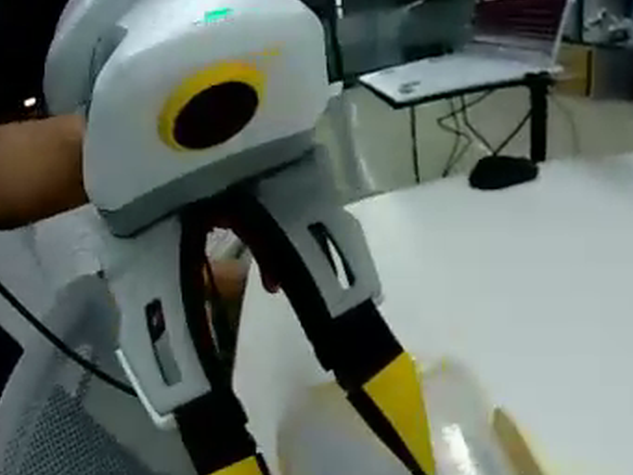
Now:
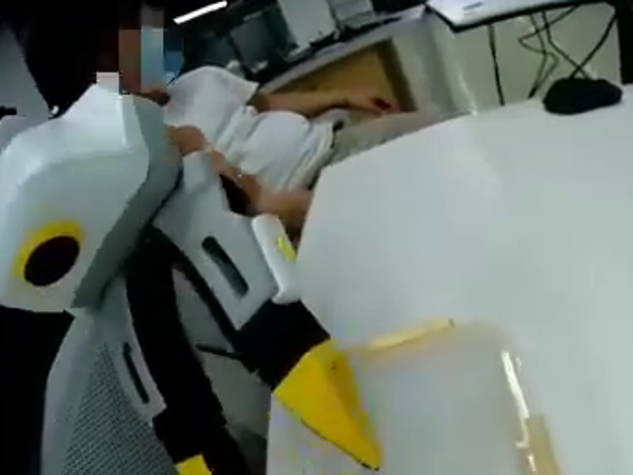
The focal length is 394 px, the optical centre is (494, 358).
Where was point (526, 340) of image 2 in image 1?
[490, 379]
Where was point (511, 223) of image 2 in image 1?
[458, 282]
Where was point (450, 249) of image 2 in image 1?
[404, 306]
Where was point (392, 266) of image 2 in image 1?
hidden
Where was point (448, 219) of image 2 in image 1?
[398, 281]
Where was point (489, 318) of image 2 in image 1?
[452, 363]
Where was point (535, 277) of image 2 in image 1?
[489, 326]
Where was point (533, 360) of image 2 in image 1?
[500, 395]
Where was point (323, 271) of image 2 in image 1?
[277, 330]
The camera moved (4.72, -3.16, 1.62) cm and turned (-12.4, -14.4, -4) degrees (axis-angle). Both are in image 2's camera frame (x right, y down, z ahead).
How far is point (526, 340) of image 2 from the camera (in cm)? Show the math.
Same point in image 1: (490, 379)
Lens distortion: small
With the camera's turn undone = (490, 379) rotated by (12.4, 14.4, 4) degrees = (593, 295)
Shift in x = 593 - 526 = 67 px
Pixels from centre = 593 - 494 = 99 px
Depth = (focal length * move right - pixels from centre * move ahead) / shift = (394 * 4.72 - 99 * 1.62) / 67 = (1859.68 - 160.38) / 67 = 1699.3 / 67 = 25.4 cm
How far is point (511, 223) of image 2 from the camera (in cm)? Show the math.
Same point in image 1: (458, 282)
Lens distortion: too large to triangulate
Estimated depth ~ 31.2 cm
